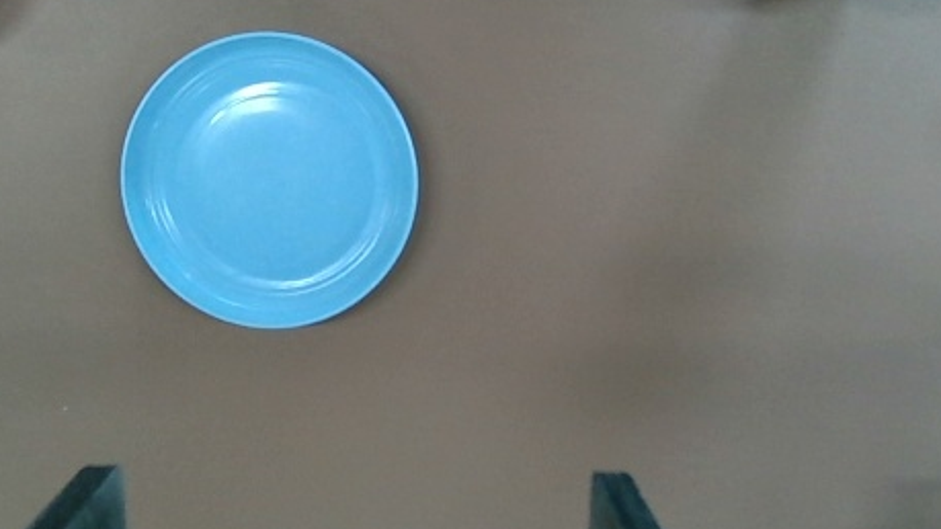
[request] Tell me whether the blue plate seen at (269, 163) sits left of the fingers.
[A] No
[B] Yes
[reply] B
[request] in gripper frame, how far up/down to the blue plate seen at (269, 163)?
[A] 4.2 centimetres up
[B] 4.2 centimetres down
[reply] A
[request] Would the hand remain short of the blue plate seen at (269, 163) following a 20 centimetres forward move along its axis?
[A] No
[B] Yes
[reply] B
